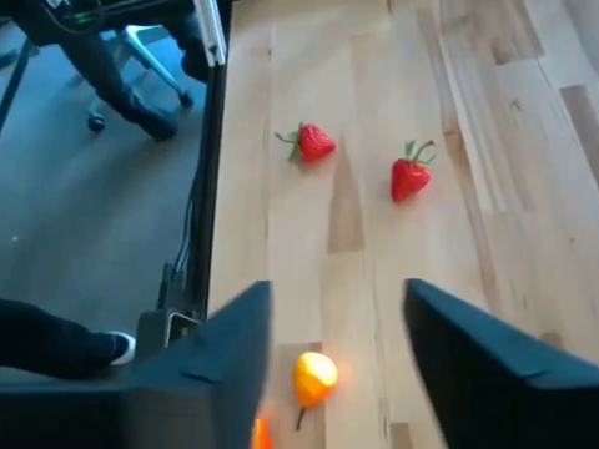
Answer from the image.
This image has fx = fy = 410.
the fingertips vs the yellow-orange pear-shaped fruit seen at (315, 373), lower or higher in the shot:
higher
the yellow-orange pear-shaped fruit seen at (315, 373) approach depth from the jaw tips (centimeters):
12
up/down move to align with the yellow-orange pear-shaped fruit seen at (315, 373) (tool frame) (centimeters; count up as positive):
-13
